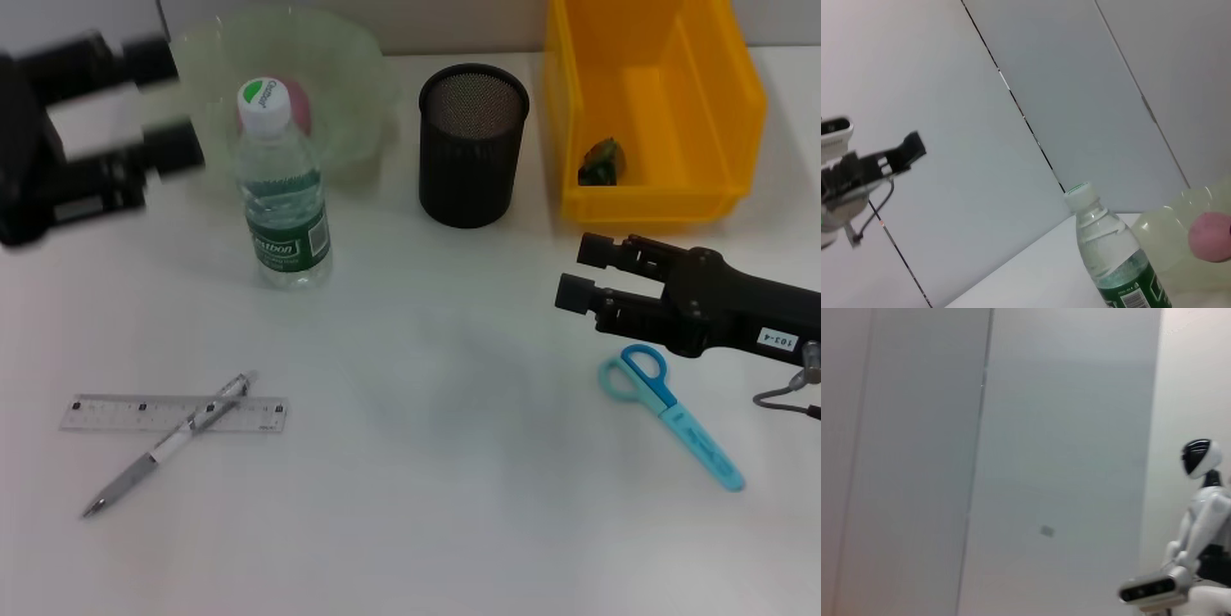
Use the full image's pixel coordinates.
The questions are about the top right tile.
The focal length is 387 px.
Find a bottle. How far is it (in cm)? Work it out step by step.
Location: (1113, 263)
Endpoints: (1085, 266), (1136, 240)
Span in the image = sqrt((1136 - 1085)^2 + (266 - 240)^2) = 57 px
True span ≈ 5.7 cm
Distance from the camera = focal length * true span / span in the image = 387 * 5.7 / 57 = 38.7 cm
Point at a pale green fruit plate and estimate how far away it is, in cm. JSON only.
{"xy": [1160, 237], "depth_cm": 55.3}
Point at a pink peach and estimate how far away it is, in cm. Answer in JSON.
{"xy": [1210, 236], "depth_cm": 46.6}
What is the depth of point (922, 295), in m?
0.836
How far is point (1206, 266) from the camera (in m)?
0.411
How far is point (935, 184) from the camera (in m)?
0.869
